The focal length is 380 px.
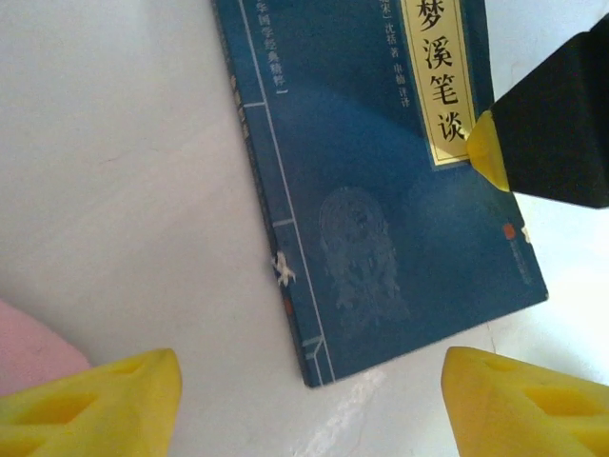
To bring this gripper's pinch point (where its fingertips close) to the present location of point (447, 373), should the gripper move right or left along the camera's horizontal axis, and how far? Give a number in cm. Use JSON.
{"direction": "right", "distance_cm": 3.4}

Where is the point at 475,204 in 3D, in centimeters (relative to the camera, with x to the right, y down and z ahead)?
(8.4, -1.2, 18.4)

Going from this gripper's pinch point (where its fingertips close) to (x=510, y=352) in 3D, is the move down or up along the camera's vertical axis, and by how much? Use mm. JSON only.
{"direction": "down", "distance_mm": 32}

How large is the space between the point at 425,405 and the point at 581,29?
25.0cm

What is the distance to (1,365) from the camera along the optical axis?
0.401 feet

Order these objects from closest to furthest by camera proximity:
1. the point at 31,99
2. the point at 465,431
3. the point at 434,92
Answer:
the point at 465,431 < the point at 31,99 < the point at 434,92

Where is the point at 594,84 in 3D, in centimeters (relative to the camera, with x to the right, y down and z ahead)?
(9.6, -4.7, 12.2)

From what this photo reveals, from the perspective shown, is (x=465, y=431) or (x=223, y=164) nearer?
(x=465, y=431)

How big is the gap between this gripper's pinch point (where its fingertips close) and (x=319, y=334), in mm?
64

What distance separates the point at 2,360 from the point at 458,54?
22.9cm

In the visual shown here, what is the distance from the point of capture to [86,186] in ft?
0.445

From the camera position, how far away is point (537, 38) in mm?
223

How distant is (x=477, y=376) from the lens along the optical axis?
76 millimetres

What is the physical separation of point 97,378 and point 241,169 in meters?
0.099

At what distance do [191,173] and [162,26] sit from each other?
0.199 ft

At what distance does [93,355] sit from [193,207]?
64 millimetres

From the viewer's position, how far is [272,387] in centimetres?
15.3

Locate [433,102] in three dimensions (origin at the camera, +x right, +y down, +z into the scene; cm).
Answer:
(6.2, -6.1, 18.1)

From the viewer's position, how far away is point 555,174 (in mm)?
138

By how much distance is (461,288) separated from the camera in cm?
17.9

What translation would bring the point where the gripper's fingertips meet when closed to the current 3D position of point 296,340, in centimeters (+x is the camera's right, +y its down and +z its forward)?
(-0.5, 1.2, 6.2)

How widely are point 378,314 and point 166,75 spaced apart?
5.24 inches

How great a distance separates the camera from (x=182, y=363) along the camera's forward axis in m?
0.142

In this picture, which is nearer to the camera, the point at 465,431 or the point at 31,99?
the point at 465,431

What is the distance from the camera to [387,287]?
16.8cm

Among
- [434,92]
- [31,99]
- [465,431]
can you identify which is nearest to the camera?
[465,431]

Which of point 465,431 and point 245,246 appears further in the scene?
point 245,246
